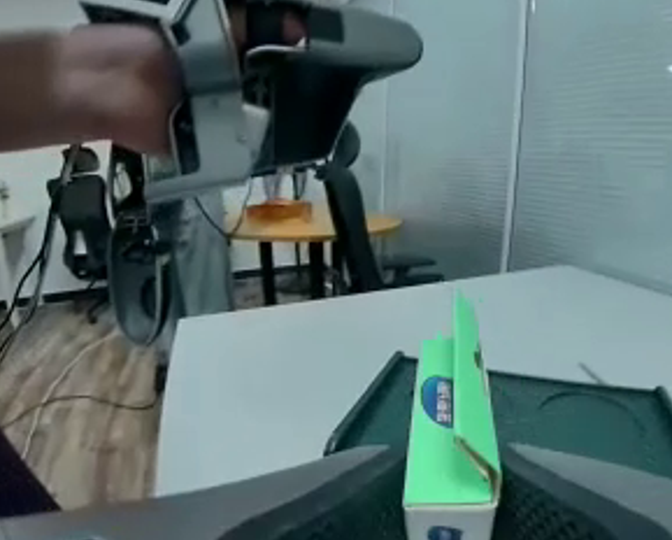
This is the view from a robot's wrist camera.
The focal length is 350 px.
The spot at x=538, y=117 is how far from the camera, in inches? Just the number. -> 40.9
whats closer to the camera the spot at x=273, y=373 or the spot at x=419, y=226 -> spot at x=273, y=373
Depth of the spot at x=445, y=259 from the viewer, in inches? Just the number. -> 68.8
